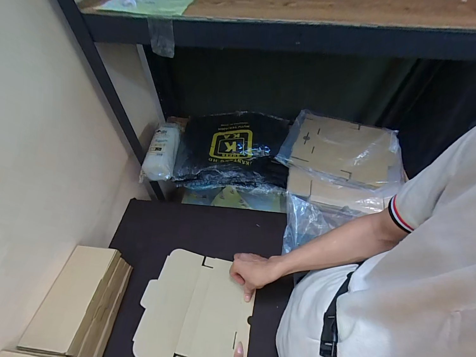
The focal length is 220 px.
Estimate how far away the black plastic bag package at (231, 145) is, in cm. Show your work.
Edges: (173, 169), (288, 169)
Physical size ≈ 42.2 cm
Size in the image = 288 - 173 = 115 px
Depth = focal length · physical size / size in the image = 220 · 42.2 / 115 = 80.7 cm
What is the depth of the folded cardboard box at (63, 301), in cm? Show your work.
Edges: (92, 247), (46, 351)
Physical size ≈ 24.9 cm
Size in the image = √((92 - 46)² + (351 - 247)²) = 114 px
Depth = focal length · physical size / size in the image = 220 · 24.9 / 114 = 48.1 cm
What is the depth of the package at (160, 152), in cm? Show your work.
Edges: (167, 122), (154, 181)
Physical size ≈ 20.5 cm
Size in the image = √((167 - 154)² + (181 - 122)²) = 60 px
Depth = focal length · physical size / size in the image = 220 · 20.5 / 60 = 75.2 cm
